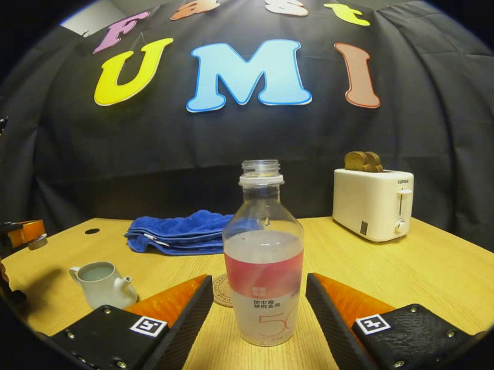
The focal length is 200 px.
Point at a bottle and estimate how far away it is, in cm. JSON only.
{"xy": [261, 233], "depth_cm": 11.9}
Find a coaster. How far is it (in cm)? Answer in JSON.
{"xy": [221, 286], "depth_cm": 23.9}
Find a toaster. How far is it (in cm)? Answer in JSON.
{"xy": [372, 194], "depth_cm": 34.6}
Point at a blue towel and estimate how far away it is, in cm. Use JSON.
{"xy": [182, 236], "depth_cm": 35.9}
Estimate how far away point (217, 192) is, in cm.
55.5
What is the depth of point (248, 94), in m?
0.496
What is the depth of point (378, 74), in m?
0.475
